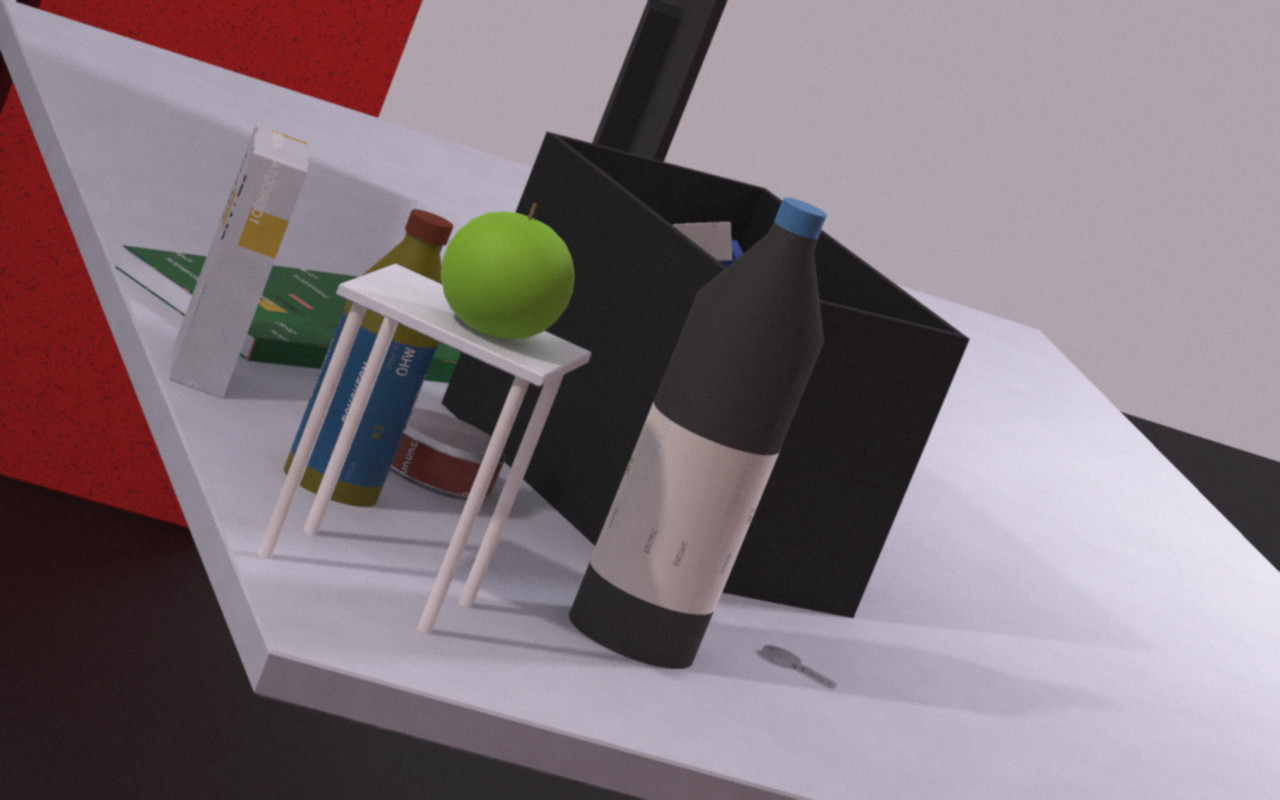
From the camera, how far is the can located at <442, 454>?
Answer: 3.10 meters
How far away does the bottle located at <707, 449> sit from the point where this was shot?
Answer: 2.89 meters
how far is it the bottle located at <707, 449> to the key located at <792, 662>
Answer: 0.22 meters
